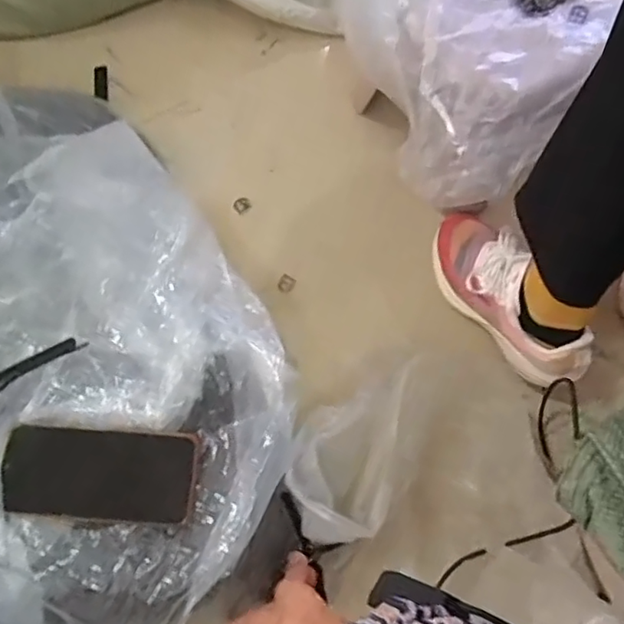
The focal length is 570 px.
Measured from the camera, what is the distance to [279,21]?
30.62 inches

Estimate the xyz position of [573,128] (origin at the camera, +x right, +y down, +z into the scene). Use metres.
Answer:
(0.212, -0.149, 0.465)

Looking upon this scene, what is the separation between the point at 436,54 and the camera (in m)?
0.569

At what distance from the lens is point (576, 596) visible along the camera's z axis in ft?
1.591

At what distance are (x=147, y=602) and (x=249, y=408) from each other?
17.7cm

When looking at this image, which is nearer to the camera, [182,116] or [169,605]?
[169,605]

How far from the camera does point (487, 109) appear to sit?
1.852 ft

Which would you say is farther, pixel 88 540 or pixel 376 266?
pixel 376 266

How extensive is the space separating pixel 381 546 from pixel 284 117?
0.552m

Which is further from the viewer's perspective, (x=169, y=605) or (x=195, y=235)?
(x=195, y=235)

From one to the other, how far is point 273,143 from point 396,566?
1.777 ft

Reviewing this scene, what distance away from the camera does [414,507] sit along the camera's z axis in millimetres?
612

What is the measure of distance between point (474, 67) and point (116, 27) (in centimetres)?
52.7

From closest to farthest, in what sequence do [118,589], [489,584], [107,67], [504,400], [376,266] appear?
[118,589], [489,584], [504,400], [376,266], [107,67]

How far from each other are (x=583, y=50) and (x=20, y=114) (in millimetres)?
616

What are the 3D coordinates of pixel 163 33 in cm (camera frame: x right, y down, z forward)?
(-20.8, -39.1, 80.6)

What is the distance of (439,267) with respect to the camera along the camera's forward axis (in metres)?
0.709

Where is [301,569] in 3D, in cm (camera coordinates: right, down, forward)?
(-1.0, 24.1, 53.6)

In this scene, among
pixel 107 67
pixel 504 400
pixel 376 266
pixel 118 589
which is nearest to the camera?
pixel 118 589

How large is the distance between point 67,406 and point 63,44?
1.930 ft

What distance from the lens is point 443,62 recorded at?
570 millimetres

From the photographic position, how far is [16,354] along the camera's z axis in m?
0.524

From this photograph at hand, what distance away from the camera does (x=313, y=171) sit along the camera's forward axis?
76.0 centimetres
